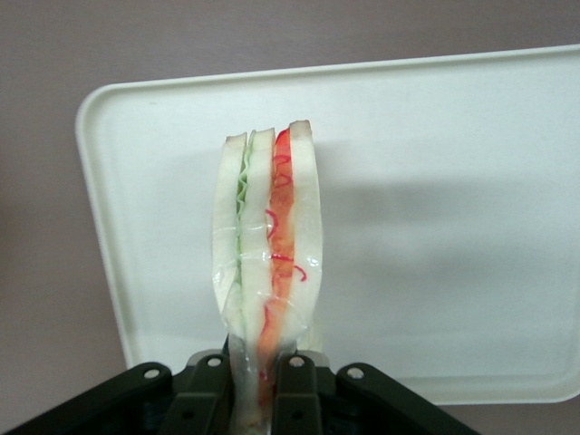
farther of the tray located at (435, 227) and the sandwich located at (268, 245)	The tray
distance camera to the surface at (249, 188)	15.1 centimeters
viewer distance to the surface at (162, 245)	27.7 centimeters
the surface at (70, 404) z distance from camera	9.5 centimeters
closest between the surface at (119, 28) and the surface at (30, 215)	The surface at (119, 28)
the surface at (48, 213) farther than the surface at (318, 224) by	13.5 centimeters
